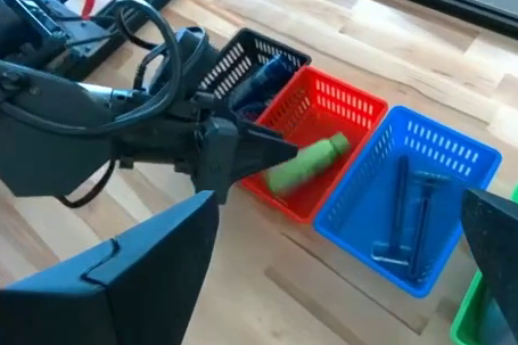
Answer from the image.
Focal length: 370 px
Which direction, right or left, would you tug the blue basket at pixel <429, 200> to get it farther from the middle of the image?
Right
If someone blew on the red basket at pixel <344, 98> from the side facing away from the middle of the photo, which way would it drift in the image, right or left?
Left
